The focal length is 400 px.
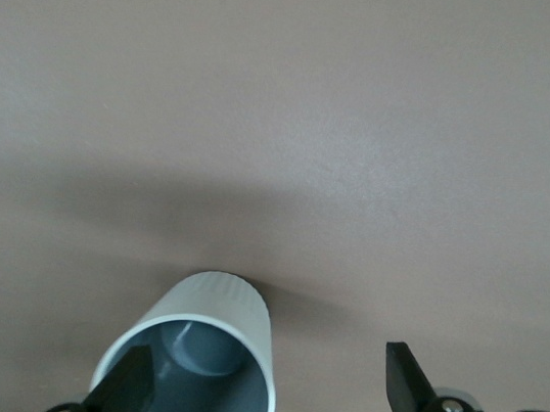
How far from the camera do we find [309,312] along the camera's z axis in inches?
10.34

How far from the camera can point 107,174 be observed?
0.842ft

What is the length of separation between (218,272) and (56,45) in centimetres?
17.4

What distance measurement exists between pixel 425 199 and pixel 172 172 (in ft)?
0.546

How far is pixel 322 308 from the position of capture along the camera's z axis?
262 mm

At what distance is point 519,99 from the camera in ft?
0.830

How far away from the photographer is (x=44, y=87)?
0.253 meters

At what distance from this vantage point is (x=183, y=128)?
255mm

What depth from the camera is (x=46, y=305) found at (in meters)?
0.262

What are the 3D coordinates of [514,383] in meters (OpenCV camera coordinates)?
(0.168, 0.125, 0.266)

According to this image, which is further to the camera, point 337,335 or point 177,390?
point 337,335

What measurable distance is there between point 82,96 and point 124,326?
150 millimetres

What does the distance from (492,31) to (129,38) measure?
0.233 m

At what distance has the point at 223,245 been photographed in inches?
10.22

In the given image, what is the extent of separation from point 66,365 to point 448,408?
25.1 centimetres

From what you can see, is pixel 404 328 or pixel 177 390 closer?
pixel 177 390

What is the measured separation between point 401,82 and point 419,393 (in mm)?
199

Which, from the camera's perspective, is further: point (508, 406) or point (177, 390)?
point (508, 406)

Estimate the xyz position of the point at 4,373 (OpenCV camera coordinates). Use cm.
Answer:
(-17.6, 10.9, 26.5)

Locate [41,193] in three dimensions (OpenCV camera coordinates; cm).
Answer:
(-14.8, -0.8, 25.8)

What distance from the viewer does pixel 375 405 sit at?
0.267 m
